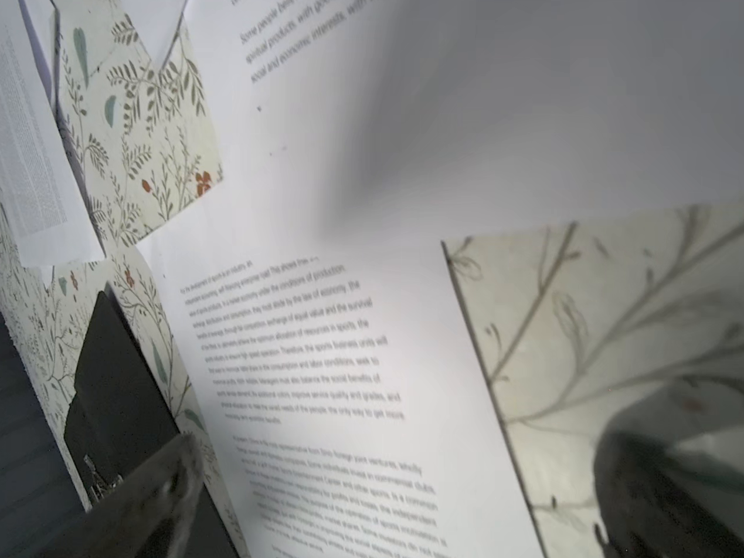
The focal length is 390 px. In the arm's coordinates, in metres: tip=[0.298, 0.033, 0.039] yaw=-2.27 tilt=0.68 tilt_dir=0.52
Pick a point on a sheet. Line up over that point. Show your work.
Sheet: at (328, 354)
Where the gripper would land: (457, 391)
Offset right in the picture ≈ -0.056 m
Offset up in the picture ≈ -0.008 m, ignoring height (the point only appears above the landing spot because of the viewpoint)
Picture right, in the arm's axes = (cos(yaw), sin(yaw)) = (cos(-2.27), sin(-2.27)) = (-0.644, -0.765)
Picture up, in the arm's axes = (-sin(yaw), cos(yaw)) = (0.765, -0.644)
Move = offset right × picture right + offset up × picture up = -0.056 × (-0.644, -0.765) + (-0.008) × (0.765, -0.644) = (0.030, 0.048) m
Goal = tip + move = (0.298, 0.033) + (0.030, 0.048) = (0.328, 0.081) m
Distance to move = √(0.030² + 0.048²) = 0.057 m
Lined up before moving (within 0.02 m)? 0.057 ≥ 0.02, so no
